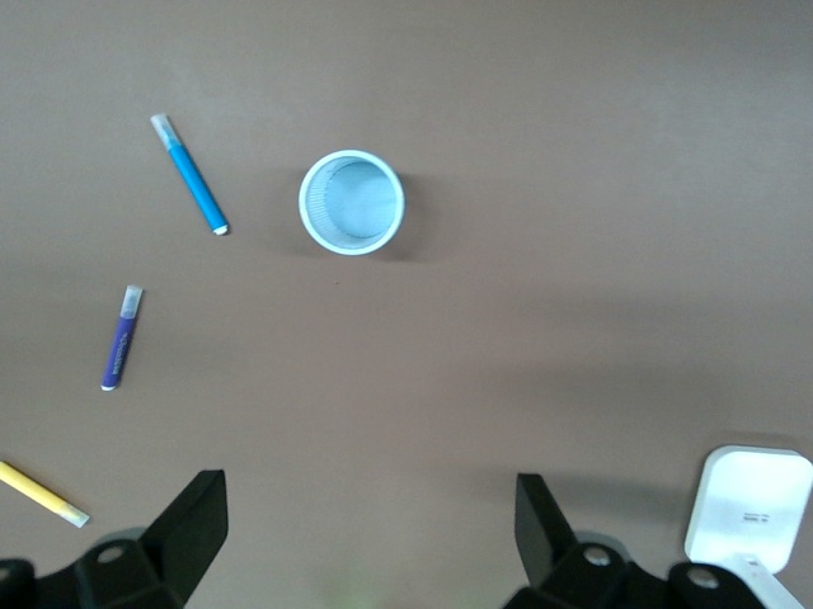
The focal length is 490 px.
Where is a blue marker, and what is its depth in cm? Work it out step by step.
Location: (175, 149)
Edges: (156, 114), (223, 233)
Size in the image = √((223 - 156)² + (233 - 114)²) = 137 px
Physical size ≈ 13.8 cm
Depth = focal length × physical size / size in the image = 490 × 13.8 / 137 = 49.4 cm
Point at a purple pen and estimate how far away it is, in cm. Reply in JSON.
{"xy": [122, 339], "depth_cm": 56.0}
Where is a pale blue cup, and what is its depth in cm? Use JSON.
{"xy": [351, 193], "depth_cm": 51.6}
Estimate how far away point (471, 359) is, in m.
0.563
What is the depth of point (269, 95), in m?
0.500
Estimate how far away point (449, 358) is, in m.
0.563
